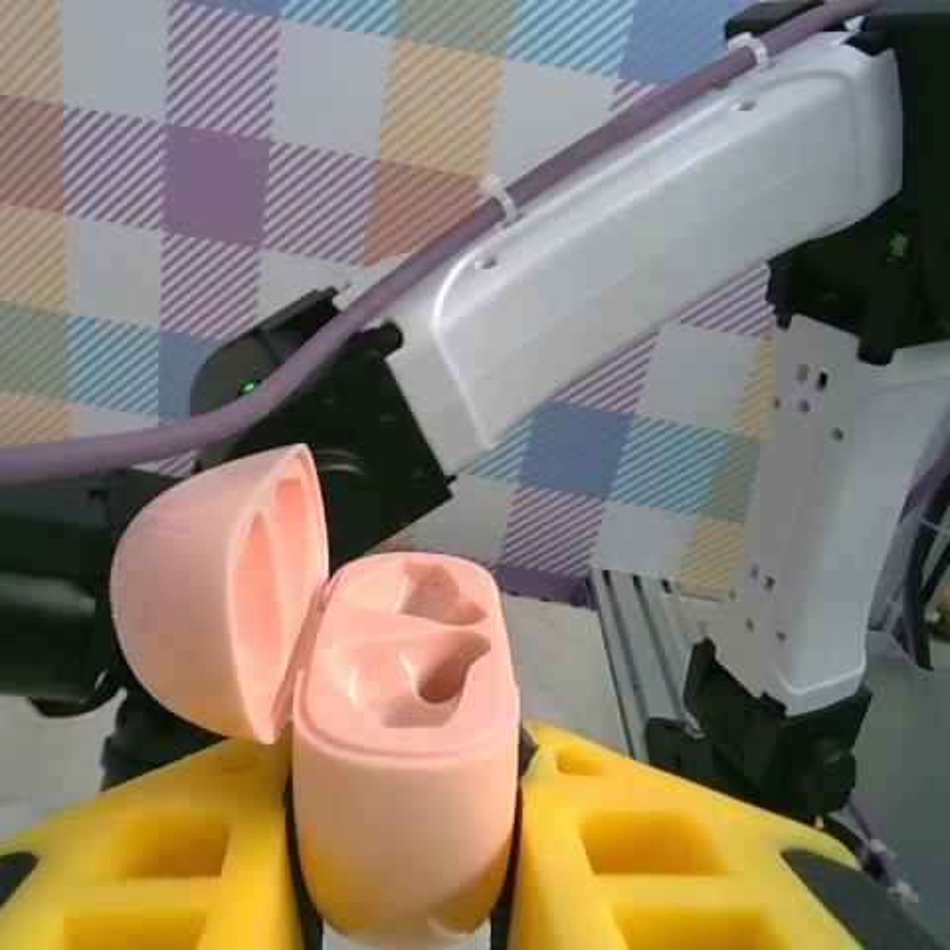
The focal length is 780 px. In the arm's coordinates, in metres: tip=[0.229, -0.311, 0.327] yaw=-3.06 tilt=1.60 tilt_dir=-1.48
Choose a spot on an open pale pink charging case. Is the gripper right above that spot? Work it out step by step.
Open pale pink charging case: pixel (402, 782)
Going straight down, the gripper lands at: (407, 771)
Gap right in the image ≈ -0.004 m
Gap up in the image ≈ -0.025 m
Image right, in the arm's axes = (cos(yaw), sin(yaw)) = (cos(-3.06), sin(-3.06)) = (-0.997, -0.082)
Image up, in the arm's axes = (-sin(yaw), cos(yaw)) = (0.082, -0.997)
Move = gap right * image right + gap up * image up = -0.004 * (-0.997, -0.082) + (-0.025) * (0.082, -0.997) = (0.002, 0.025) m
New position = tip + move = (0.229, -0.311) + (0.002, 0.025) = (0.231, -0.286) m
Length of the move = sqrt(0.002^2 + 0.025^2) = 0.025 m
Lined up (within 0.02 m)? 0.025 >= 0.02, so no
